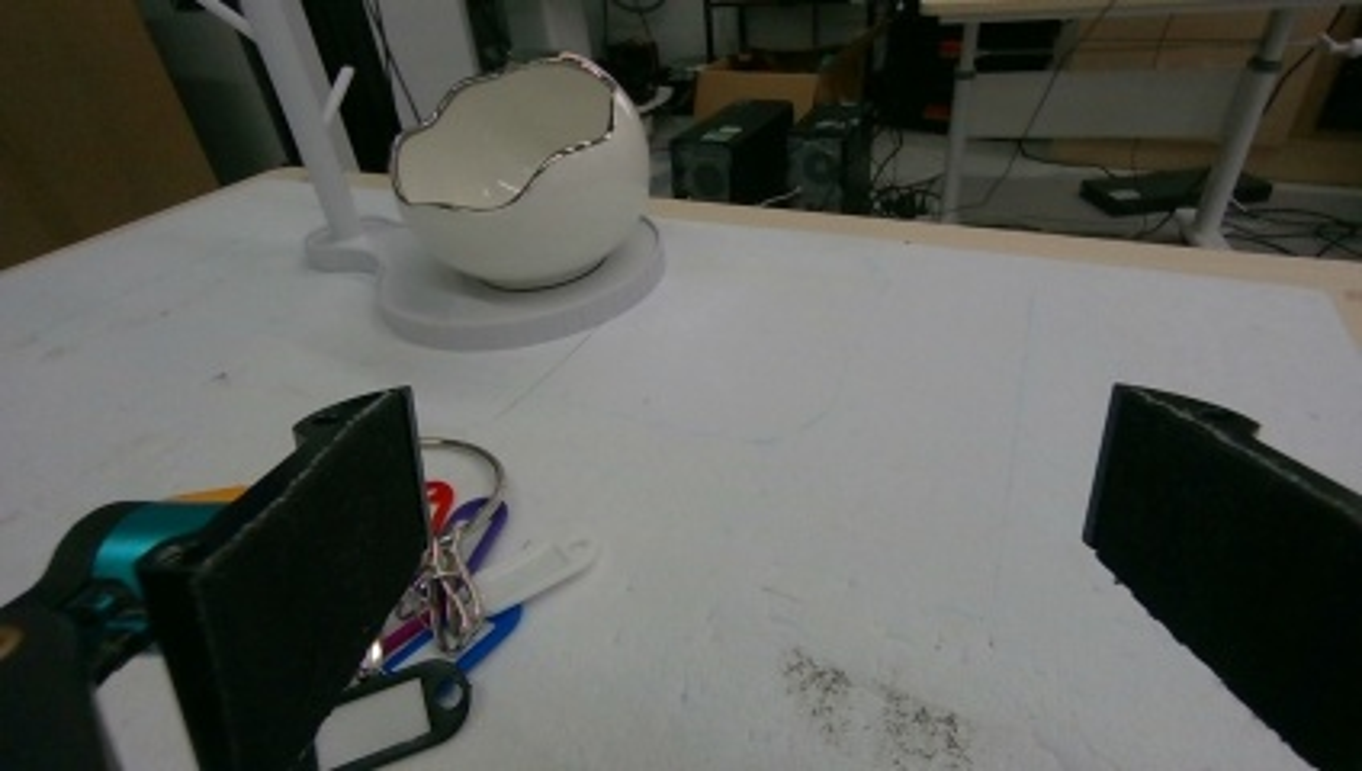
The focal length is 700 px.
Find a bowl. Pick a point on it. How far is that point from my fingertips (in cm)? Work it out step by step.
Where the fingertips would meet: pixel (735, 425), depth: about 11.2 cm
Bowl: pixel (489, 165), depth: about 40.9 cm
Forward = object depth - fingertip depth = 40.9 - 11.2 = 29.7 cm
Right of the fingertips: about -12.1 cm
Down from the fingertips: about -13.5 cm
Straight-line distance = sqrt(forward^2 + right^2 + down^2) = sqrt(29.7^2 + (-12.1)^2 + (-13.5)^2) = 34.8 cm
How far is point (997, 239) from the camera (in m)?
0.404
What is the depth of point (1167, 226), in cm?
182.0
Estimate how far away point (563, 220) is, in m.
0.332
